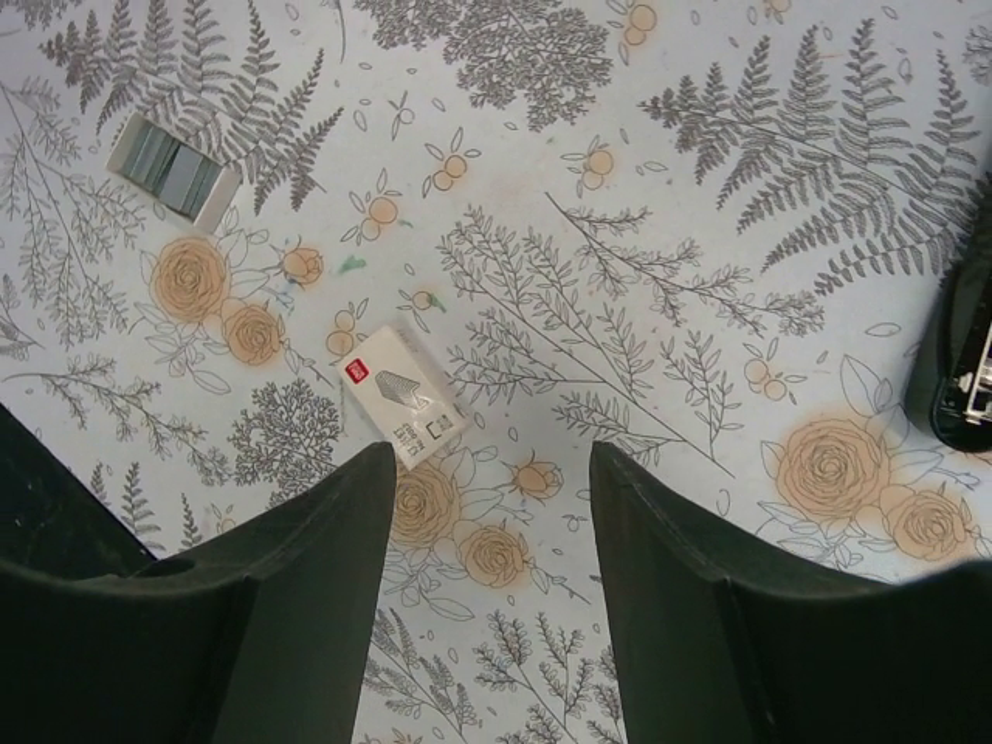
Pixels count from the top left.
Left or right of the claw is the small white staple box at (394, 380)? Left, as far as I can tell.
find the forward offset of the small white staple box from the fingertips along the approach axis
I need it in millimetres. 78 mm ahead.
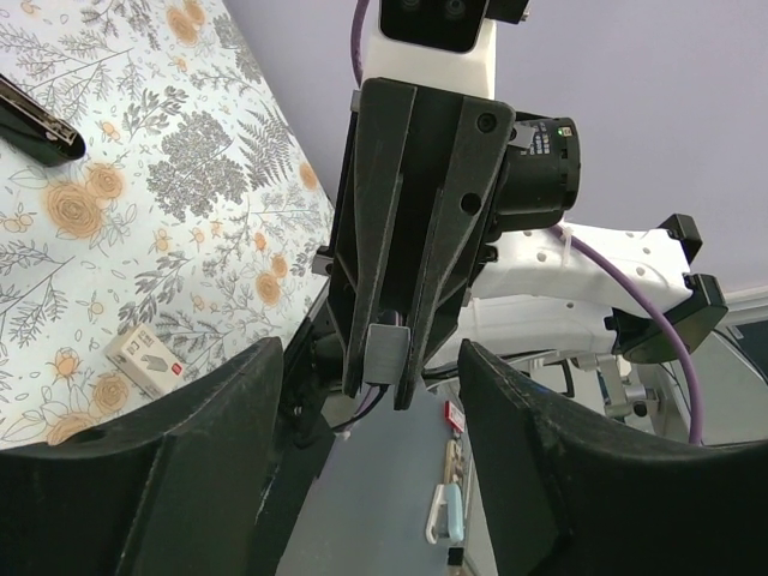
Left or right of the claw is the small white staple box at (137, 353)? Left, as far as I can tell.
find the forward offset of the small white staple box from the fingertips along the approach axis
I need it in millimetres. 109 mm ahead.
